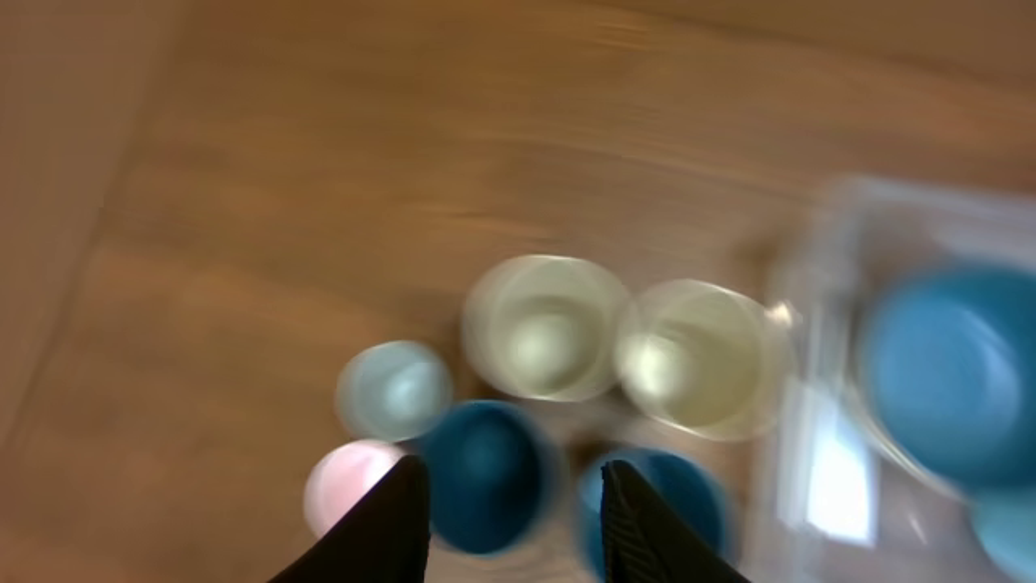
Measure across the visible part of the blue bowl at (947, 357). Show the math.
Real size ≈ 16.2 cm
Edges: (948, 266), (948, 480)
Apparent size = 480 - 266 = 214 px
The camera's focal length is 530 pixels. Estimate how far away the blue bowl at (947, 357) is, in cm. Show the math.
Distance = focal length · real size / apparent size = 530 · 16.2 / 214 = 40.1 cm
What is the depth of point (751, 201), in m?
0.503
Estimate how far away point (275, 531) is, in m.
0.473
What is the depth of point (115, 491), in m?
0.488
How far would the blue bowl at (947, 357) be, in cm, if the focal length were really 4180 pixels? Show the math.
Distance = focal length · real size / apparent size = 4180 · 16.2 / 214 = 316.4 cm
